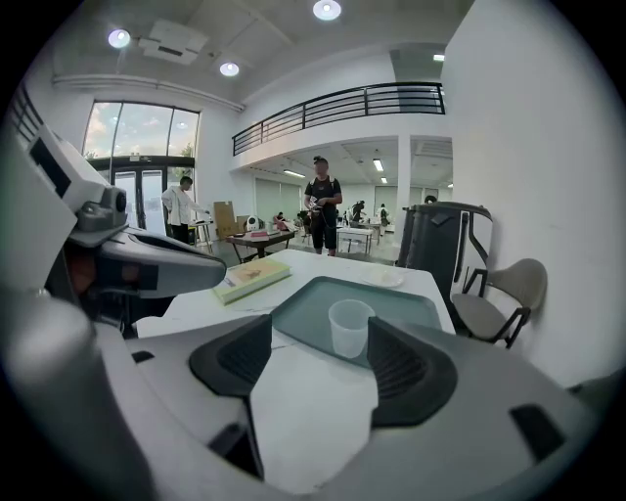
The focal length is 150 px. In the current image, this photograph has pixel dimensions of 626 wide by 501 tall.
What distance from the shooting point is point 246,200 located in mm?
5378

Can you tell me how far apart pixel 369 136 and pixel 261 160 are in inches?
120.19

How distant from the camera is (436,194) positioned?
4.954 m

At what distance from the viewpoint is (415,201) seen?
5.654 metres

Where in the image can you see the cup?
[350,328]

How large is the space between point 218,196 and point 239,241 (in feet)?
13.894

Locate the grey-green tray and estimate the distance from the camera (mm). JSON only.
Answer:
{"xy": [299, 311], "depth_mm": 321}

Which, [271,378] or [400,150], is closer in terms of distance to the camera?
[271,378]

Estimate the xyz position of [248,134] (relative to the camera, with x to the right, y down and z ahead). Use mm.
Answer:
(-2297, -3702, 3903)

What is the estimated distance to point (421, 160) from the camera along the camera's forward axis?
10.497ft

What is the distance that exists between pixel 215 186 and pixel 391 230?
7106 millimetres

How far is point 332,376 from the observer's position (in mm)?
175

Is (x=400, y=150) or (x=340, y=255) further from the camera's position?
(x=340, y=255)

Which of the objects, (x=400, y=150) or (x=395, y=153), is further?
(x=395, y=153)

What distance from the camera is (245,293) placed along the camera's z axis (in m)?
0.373

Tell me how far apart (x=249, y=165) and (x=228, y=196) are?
1.377 metres

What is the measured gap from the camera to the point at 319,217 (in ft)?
6.776

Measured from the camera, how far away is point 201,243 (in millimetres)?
3827

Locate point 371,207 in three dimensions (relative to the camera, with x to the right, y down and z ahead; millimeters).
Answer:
(2197, -1628, 5876)
